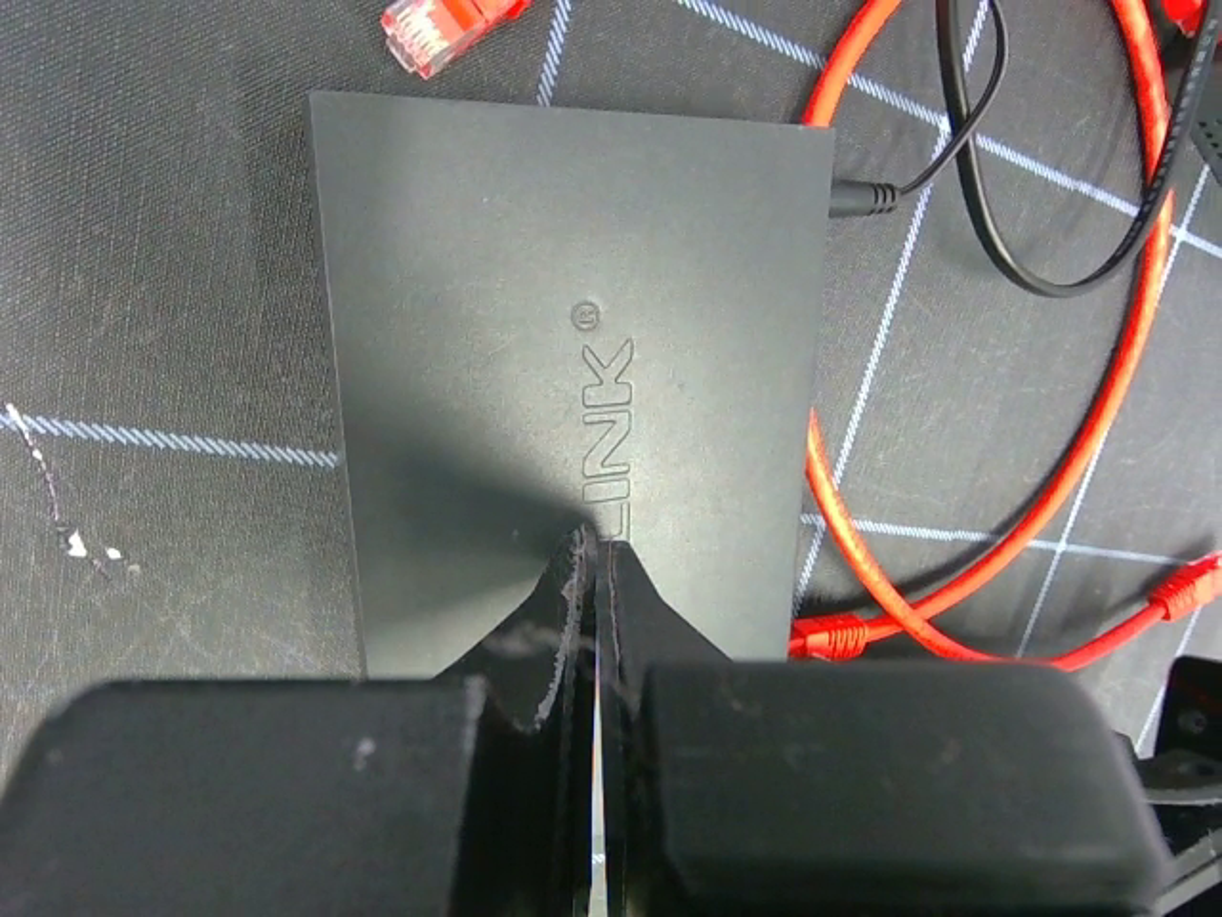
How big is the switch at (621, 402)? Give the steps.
True size ~ 9.5 cm
Edges: (341, 382), (802, 415)
Apparent size = sqrt((802 - 341)**2 + (415 - 382)**2) = 462 px
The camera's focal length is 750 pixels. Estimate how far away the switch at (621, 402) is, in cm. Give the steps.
Distance = focal length * true size / apparent size = 750 * 9.5 / 462 = 15.4 cm
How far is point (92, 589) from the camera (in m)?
0.14
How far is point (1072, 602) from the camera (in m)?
0.27
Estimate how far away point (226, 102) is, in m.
0.13
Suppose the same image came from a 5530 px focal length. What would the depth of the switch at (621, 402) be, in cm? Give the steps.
Distance = focal length * true size / apparent size = 5530 * 9.5 / 462 = 113.7 cm
